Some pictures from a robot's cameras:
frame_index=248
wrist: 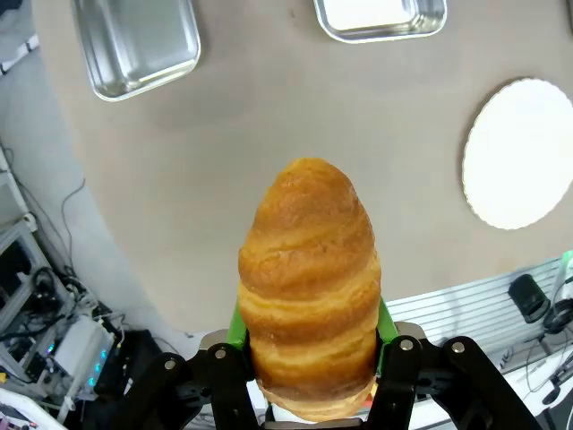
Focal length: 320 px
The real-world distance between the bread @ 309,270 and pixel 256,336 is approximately 1.3 inches.
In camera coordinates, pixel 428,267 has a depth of 18.3 inches.
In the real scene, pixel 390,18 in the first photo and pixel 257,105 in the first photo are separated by 7.1 inches, point to point.
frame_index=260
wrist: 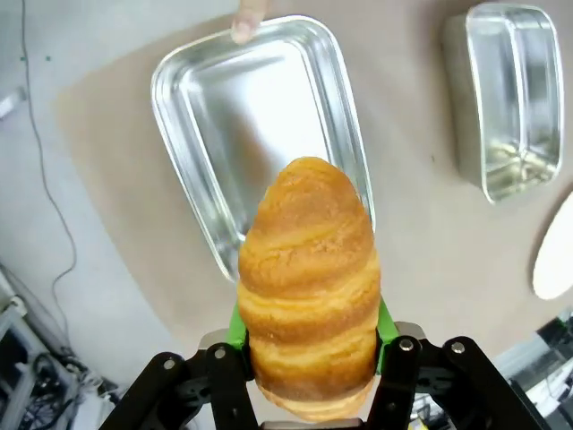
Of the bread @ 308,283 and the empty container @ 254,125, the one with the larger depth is the empty container.
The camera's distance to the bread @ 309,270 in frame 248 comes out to 3.8 inches.
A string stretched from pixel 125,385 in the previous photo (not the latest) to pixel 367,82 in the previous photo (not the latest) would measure 82.0 inches.
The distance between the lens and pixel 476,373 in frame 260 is 3.2 inches.
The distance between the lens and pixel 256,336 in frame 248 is 4.2 inches.
